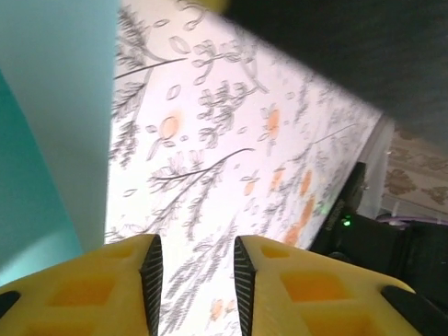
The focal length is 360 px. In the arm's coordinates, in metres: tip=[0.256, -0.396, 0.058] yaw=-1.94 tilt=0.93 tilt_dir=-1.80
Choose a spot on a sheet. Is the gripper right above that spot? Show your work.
Sheet: pixel (26, 82)
Going straight down, the gripper lands at: (99, 200)
Error right in the picture ≈ -0.018 m
Error up in the picture ≈ 0.043 m
Picture right, in the arm's axes = (cos(yaw), sin(yaw)) = (cos(-1.94), sin(-1.94)) = (-0.361, -0.933)
Picture up, in the arm's axes = (-sin(yaw), cos(yaw)) = (0.933, -0.361)
Move = error right · picture right + error up · picture up = -0.018 · (-0.361, -0.933) + 0.043 · (0.933, -0.361) = (0.047, 0.001) m
Goal = tip + move = (0.256, -0.396) + (0.047, 0.001) = (0.303, -0.395) m
Length of the move = √(0.047² + 0.001²) = 0.047 m
Lined up (within 0.02 m)? 0.047 ≥ 0.02, so no
